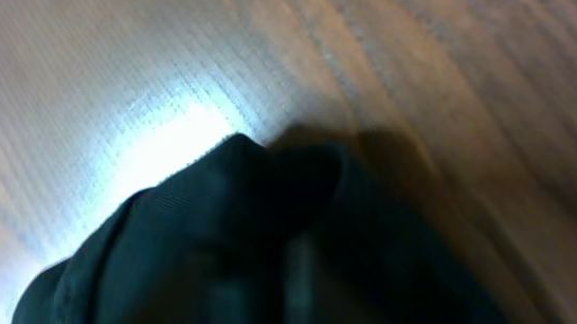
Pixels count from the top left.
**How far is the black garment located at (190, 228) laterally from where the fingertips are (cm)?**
2.1 cm left

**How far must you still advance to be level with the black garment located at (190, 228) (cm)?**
About 1.9 cm

